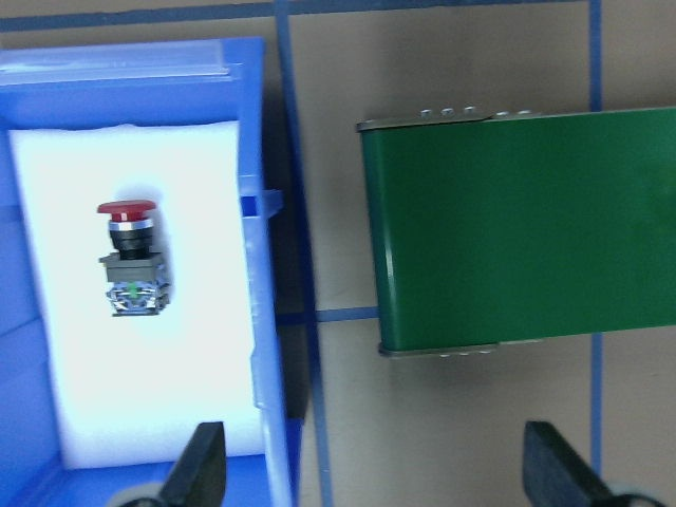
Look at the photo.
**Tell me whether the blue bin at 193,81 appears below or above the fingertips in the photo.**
above

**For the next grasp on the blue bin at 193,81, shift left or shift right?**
left

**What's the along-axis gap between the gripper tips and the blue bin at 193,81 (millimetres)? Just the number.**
167

